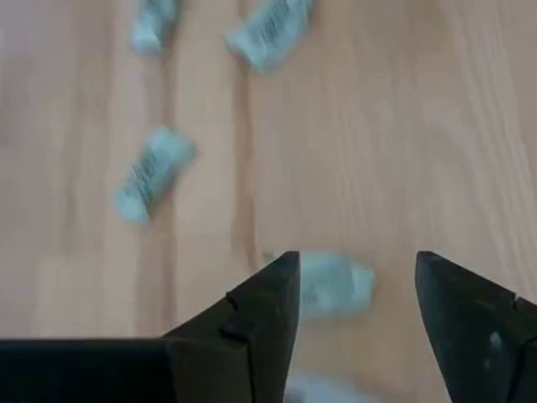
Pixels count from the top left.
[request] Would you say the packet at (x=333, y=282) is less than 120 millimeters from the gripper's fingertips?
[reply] Yes.
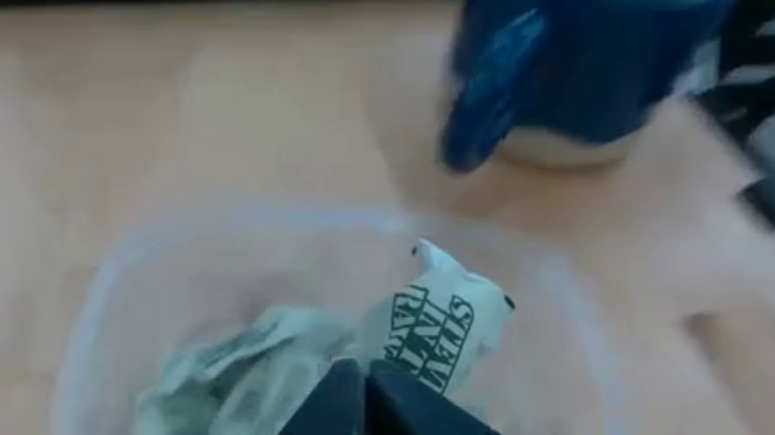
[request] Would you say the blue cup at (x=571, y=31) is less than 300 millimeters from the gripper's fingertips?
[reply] Yes.
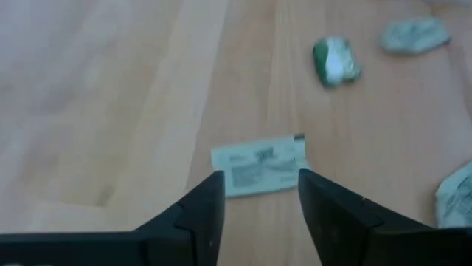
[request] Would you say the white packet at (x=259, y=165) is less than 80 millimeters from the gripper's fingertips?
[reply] Yes.
